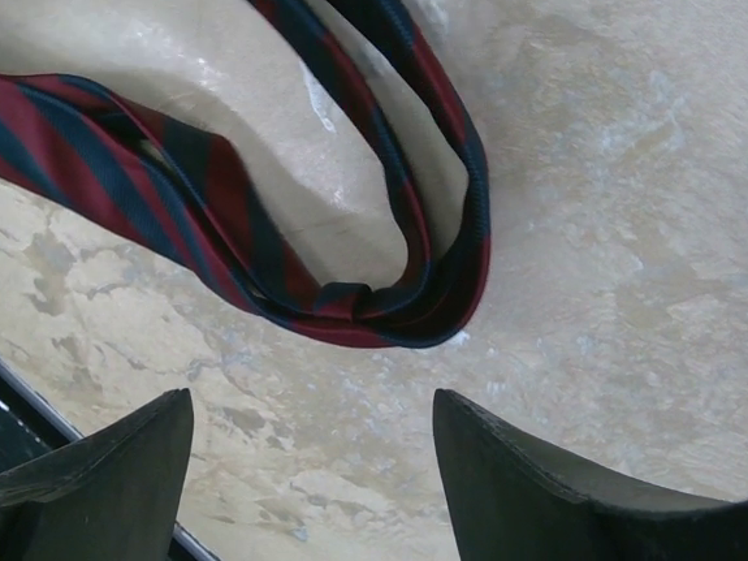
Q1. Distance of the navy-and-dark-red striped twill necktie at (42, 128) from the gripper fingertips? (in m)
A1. ~0.166 metres

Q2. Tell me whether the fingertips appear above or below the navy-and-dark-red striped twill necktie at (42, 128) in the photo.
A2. below

